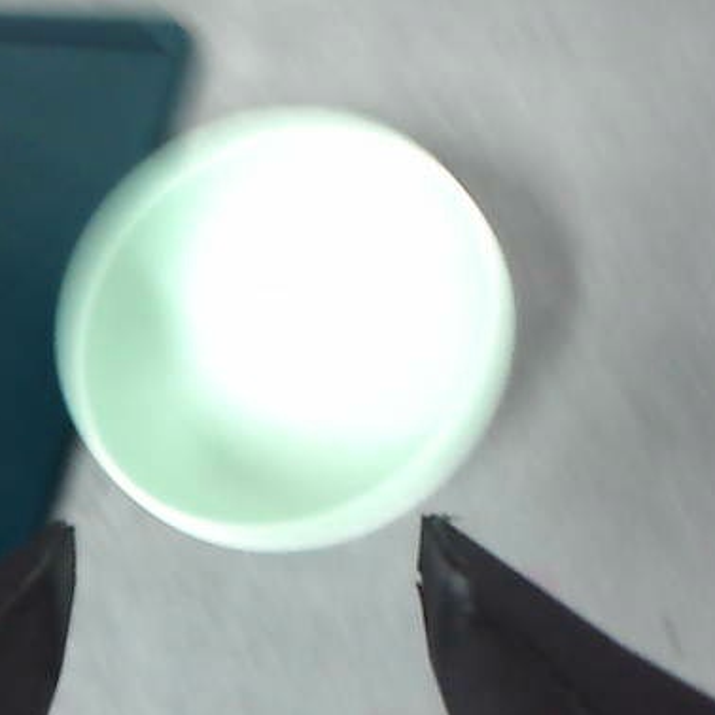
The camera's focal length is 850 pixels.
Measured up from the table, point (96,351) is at 0.038 metres.
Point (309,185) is 0.020 metres above the table.
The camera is 0.289 metres above the table.
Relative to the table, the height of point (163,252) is 0.022 metres.
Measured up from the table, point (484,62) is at 0.000 metres.
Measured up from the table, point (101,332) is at 0.037 metres.
